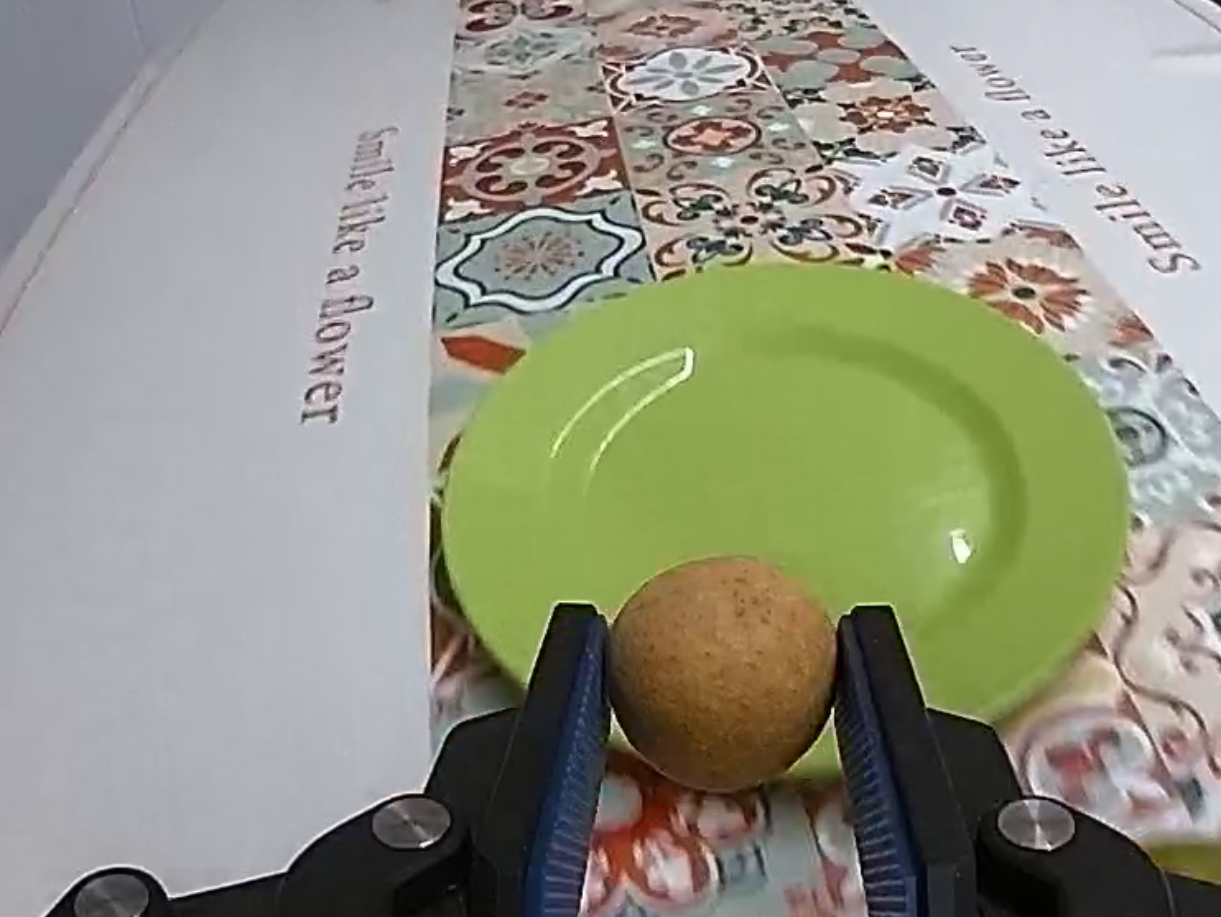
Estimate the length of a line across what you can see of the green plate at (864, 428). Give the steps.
True size ≈ 21.8 cm
Edges: (455, 454), (1127, 508)
Size in pixels = √((1127 − 455)² + (508 − 454)²) = 674 px
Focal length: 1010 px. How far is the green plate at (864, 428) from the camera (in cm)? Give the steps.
Distance = focal length × true size ÷ size in pixels = 1010 × 21.8 ÷ 674 = 32.7 cm
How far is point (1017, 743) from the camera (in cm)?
25.8
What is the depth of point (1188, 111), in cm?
54.7
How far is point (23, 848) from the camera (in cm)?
23.4
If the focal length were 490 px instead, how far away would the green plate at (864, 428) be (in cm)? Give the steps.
Distance = focal length × true size ÷ size in pixels = 490 × 21.8 ÷ 674 = 15.8 cm
